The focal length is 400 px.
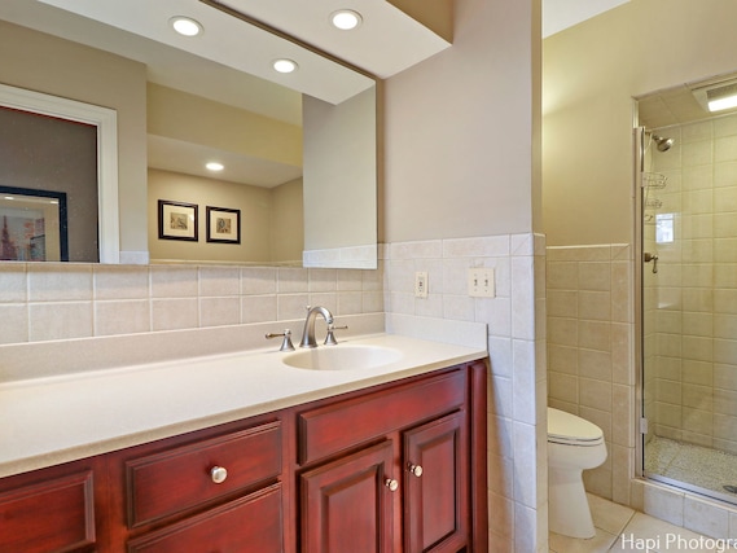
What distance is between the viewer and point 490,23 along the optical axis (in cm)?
149

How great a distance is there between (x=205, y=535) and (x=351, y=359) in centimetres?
85

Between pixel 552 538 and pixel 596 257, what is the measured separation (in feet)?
4.33

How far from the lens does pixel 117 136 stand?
1.24 metres

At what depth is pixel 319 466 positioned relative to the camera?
1004mm

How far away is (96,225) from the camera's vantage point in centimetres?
119

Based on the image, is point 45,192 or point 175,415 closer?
point 175,415

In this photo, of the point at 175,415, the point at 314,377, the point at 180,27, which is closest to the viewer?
the point at 175,415

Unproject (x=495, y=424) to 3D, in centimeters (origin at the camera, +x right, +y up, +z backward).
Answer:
(47, -54, -147)

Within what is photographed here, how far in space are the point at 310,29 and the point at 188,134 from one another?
595mm

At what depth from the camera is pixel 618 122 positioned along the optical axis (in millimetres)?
1977

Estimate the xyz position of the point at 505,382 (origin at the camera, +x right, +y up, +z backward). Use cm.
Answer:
(49, -38, -144)

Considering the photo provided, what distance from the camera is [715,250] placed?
2232 mm

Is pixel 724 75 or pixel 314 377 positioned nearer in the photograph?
pixel 314 377

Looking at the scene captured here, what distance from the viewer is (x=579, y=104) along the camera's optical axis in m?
2.11

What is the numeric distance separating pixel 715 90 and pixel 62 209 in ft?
8.84

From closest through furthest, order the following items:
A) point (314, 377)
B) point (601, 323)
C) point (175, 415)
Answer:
point (175, 415) < point (314, 377) < point (601, 323)

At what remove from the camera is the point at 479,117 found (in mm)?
1505

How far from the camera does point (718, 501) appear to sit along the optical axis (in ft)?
5.73

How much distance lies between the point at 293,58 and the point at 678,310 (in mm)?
2426

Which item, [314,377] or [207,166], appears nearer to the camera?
[314,377]

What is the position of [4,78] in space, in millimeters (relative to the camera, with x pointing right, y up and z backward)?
(-997, 542, -1065)

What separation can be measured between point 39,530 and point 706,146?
3078mm
